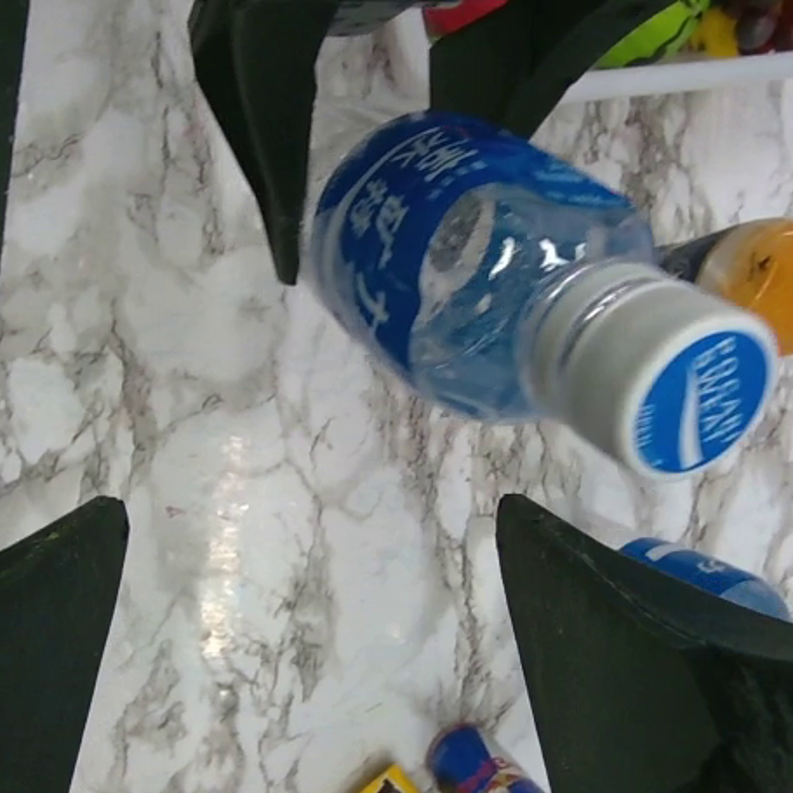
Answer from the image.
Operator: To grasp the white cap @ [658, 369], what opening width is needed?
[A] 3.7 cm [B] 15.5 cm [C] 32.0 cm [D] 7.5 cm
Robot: [A]
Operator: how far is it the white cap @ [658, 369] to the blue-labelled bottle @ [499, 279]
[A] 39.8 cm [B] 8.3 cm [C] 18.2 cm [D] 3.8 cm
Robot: [D]
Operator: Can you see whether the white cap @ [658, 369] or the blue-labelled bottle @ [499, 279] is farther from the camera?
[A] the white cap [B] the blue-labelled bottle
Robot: [B]
